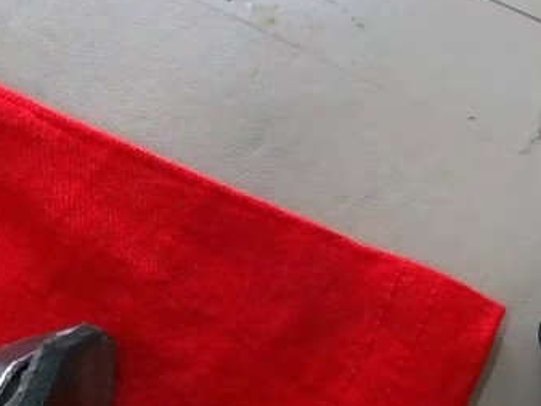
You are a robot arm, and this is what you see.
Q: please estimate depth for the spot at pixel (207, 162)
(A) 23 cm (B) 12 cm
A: (B) 12 cm
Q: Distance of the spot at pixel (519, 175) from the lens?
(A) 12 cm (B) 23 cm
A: (A) 12 cm
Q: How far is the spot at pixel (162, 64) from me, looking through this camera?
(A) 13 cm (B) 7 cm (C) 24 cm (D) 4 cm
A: (A) 13 cm
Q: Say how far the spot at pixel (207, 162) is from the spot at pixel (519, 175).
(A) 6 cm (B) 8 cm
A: (A) 6 cm
